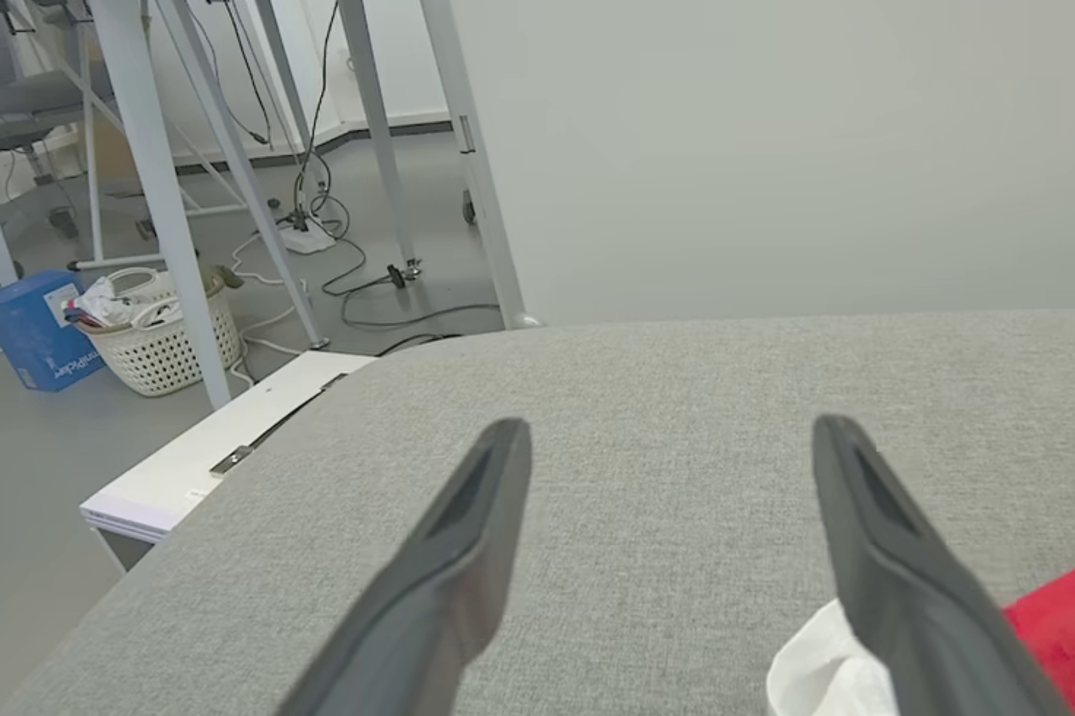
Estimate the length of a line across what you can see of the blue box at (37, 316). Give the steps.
Actual size: about 21.4 cm
Opposite edges: (20, 279), (68, 383)
Size in the image = sqrt((68 - 20)^2 + (383 - 279)^2) = 115 px
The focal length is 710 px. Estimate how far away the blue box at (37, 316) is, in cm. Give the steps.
Depth = focal length * actual size / size in the image = 710 * 21.4 / 115 = 132.1 cm
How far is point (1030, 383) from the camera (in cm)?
33.8
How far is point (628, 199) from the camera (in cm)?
67.2
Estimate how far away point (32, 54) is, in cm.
199.5
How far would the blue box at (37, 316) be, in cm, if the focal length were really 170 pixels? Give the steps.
Depth = focal length * actual size / size in the image = 170 * 21.4 / 115 = 31.6 cm
